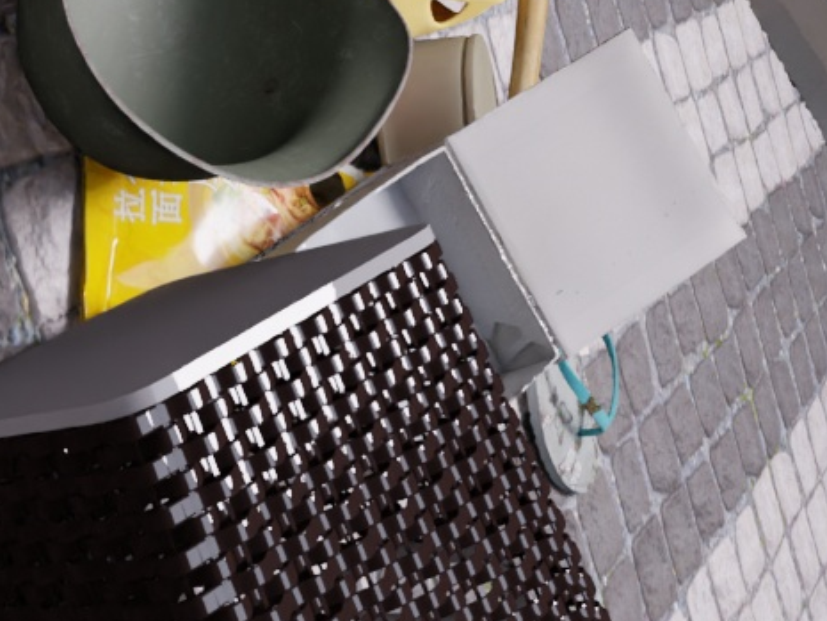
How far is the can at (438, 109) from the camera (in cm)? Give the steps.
Opposite edges: (376, 145), (495, 66)
Actual size: about 10.8 cm
Size in the image = sqrt((495 - 376)^2 + (145 - 66)^2) = 143 px
Focal length: about 1630 px
Distance from the camera = focal length * actual size / size in the image = 1630 * 10.8 / 143 = 123.1 cm
